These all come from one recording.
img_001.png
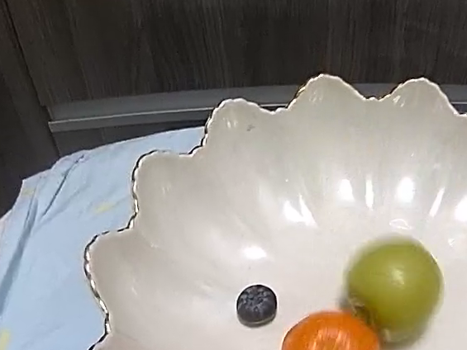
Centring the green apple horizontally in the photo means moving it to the left.
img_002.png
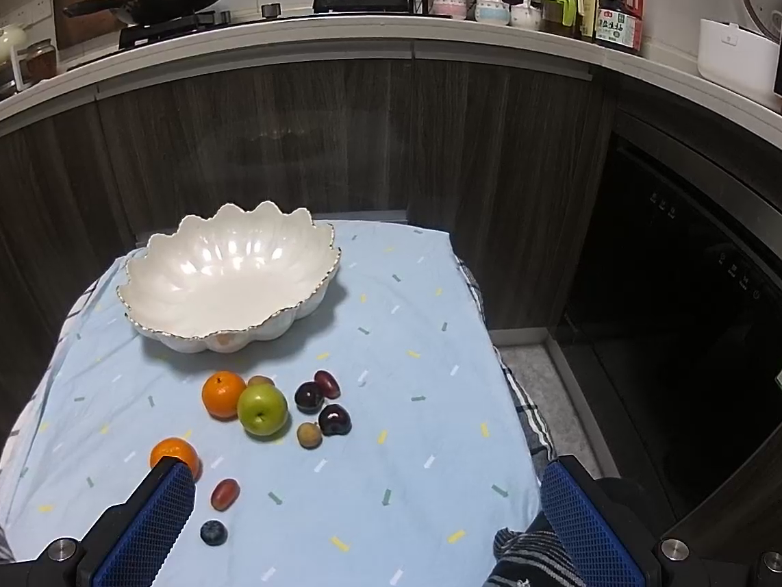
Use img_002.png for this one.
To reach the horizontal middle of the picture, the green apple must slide right.
